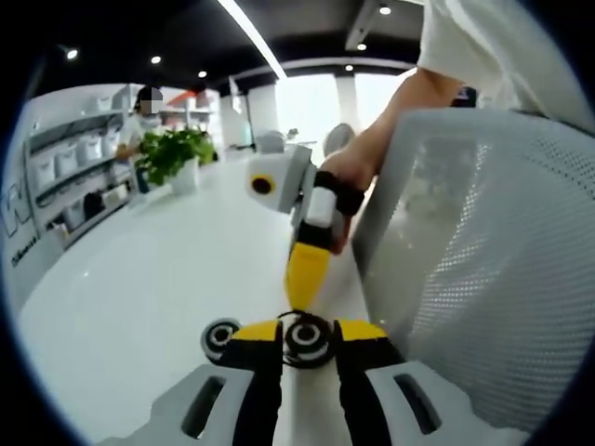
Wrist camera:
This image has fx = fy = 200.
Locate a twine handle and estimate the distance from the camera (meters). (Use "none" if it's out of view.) none
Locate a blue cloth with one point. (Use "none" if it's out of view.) none
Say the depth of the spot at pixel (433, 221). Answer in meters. 0.160
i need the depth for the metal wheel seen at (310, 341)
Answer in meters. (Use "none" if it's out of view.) 0.125
